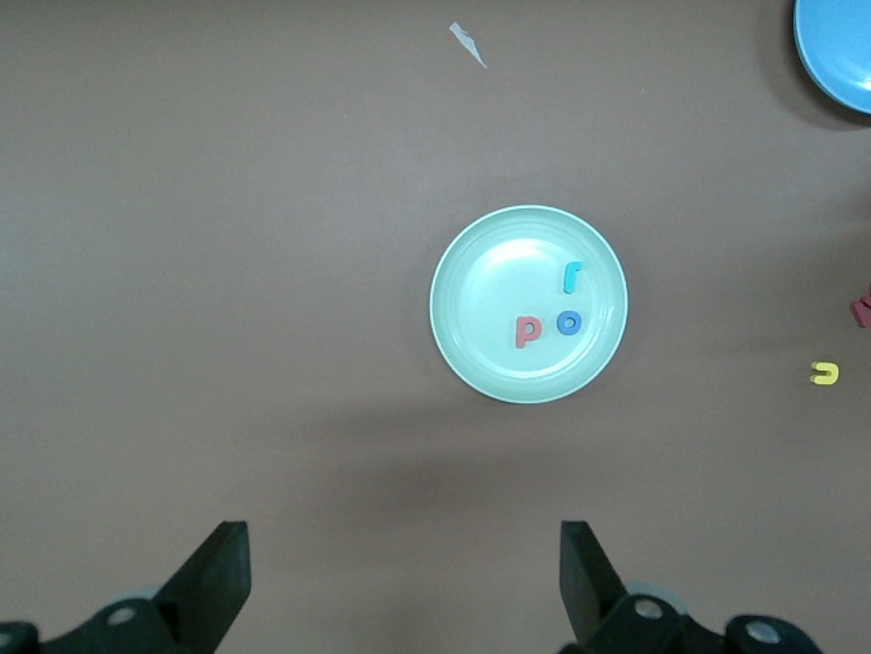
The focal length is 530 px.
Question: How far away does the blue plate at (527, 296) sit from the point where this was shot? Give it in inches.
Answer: 21.5 in.

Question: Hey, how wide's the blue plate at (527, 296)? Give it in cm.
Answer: 19.6 cm.

